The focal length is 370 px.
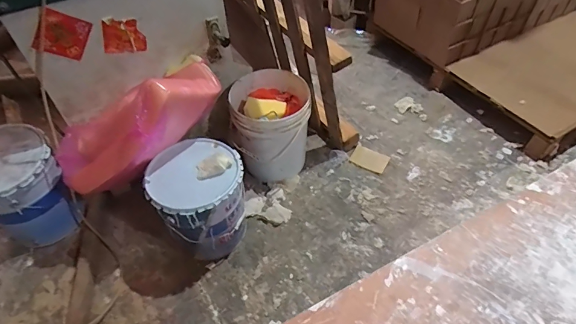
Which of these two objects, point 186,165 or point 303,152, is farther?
point 303,152

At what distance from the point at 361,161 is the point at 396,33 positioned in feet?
2.716

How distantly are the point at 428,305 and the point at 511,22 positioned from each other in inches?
76.04

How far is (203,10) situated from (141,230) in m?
0.825

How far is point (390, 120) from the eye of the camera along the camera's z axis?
5.866ft

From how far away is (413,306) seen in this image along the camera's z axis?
0.507 m

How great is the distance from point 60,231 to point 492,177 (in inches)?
68.74

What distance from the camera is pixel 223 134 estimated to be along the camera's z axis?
5.440 ft

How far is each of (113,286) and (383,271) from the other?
1067mm

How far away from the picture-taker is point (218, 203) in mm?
1115

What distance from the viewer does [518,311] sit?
1.644ft

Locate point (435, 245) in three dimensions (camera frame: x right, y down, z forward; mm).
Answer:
(222, 126, 565)

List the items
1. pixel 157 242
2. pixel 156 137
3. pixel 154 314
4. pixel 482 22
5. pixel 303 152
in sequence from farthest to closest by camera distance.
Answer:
pixel 482 22, pixel 303 152, pixel 157 242, pixel 154 314, pixel 156 137

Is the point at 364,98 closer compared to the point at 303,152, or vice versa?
the point at 303,152

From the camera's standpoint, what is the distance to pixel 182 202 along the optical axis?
1.109 meters

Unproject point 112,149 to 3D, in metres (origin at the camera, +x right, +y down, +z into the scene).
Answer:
(-0.522, -0.038, 1.106)

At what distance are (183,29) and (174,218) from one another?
2.101 feet

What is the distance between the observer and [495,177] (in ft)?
4.986

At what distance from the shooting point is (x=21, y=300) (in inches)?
50.75

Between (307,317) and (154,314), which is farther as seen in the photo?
(154,314)

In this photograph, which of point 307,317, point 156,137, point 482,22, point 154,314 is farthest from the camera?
point 482,22

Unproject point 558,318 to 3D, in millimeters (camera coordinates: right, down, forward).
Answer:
(356, 207, 493)

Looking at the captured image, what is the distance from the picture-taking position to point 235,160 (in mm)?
1199
